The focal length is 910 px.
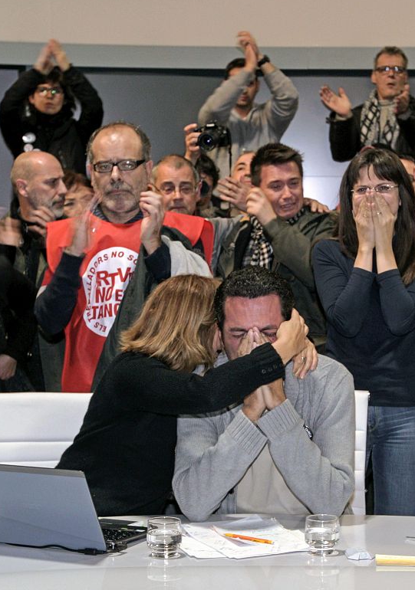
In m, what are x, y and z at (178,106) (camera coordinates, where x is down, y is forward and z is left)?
(-1.11, 5.36, 0.17)

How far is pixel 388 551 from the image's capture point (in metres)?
1.79

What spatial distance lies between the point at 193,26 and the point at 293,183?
2150 millimetres

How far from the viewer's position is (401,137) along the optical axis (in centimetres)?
455

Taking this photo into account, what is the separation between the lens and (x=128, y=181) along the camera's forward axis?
3163 mm

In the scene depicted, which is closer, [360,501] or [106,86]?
[360,501]

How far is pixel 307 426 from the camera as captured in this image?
220cm

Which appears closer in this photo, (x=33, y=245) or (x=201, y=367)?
(x=201, y=367)

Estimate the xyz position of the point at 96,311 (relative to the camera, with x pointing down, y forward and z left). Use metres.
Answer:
(0.06, 3.14, 0.38)

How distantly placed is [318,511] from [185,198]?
204cm

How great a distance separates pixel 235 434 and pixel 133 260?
1.20 metres

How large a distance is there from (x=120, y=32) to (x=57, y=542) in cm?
414

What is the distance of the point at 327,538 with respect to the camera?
178cm

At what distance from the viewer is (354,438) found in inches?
87.5

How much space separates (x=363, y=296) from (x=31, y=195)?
1.47 m

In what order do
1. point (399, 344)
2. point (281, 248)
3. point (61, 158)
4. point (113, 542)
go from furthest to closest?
point (61, 158) → point (281, 248) → point (399, 344) → point (113, 542)

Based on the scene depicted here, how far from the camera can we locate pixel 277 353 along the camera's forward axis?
2.05m

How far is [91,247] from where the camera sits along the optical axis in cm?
315

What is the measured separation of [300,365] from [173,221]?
47.3 inches

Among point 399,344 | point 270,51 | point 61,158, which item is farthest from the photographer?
point 270,51

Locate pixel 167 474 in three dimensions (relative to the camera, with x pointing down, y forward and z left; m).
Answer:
(0.43, 2.21, 0.10)

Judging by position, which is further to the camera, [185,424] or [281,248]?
[281,248]

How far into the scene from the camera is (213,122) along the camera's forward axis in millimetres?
4282
